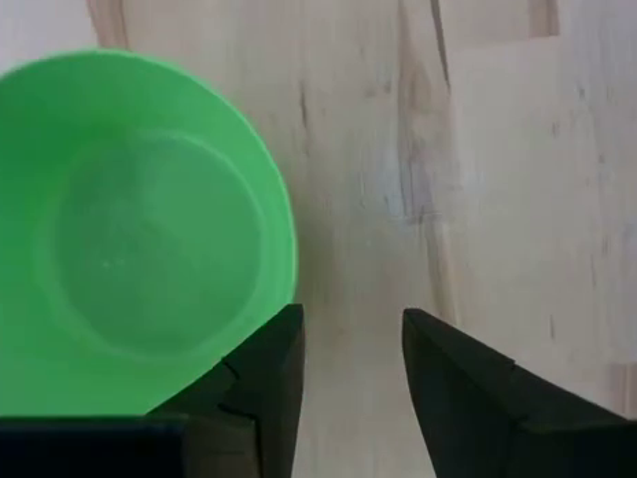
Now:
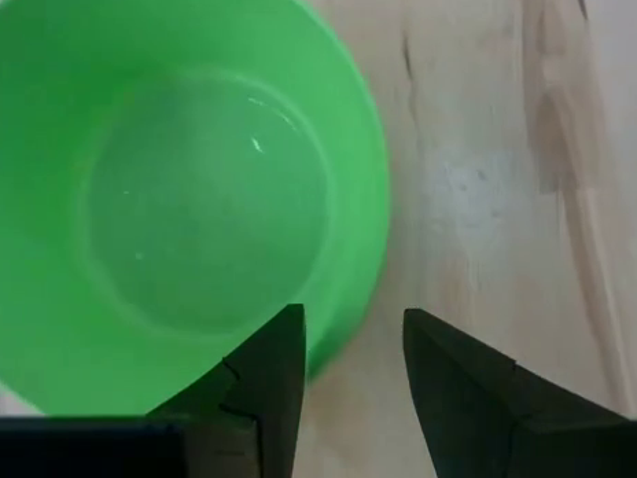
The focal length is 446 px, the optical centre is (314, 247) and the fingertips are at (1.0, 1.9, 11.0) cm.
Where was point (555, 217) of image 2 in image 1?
[418, 245]
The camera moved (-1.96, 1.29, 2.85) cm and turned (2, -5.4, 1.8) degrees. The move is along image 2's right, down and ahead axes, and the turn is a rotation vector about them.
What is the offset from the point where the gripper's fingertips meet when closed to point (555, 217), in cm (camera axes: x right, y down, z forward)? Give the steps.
In image 1: (418, 245)
Lens distortion: small
With the camera's turn undone = (418, 245) rotated by (-2, 5.4, -1.8) degrees = (464, 257)
Parallax in x = 464 − 555 = -91 px
Pixels from centre = 464 − 314 = 150 px
Depth = (focal length × move right − pixels from centre × move ahead) ÷ parallax = (446 × (-1.96) − 150 × 2.85) ÷ (-91) = (-874.16 − 427.5) ÷ (-91) = -1301.66 ÷ (-91) = 14.3 cm
Right of the camera = (x − centre x) × depth ÷ focal length = (555 − 314) × 14.3 ÷ 446 = 7.7 cm
Down from the camera = (y − centre y) × depth ÷ focal length = (217 − 247) × 14.3 ÷ 446 = -1.0 cm
Offset = (right, down, depth) − fingertips = (7.7, -1.0, 14.3) − (1.0, 1.9, 11.0) = (6.7, -2.9, 3.3) cm
Between the fingers? no
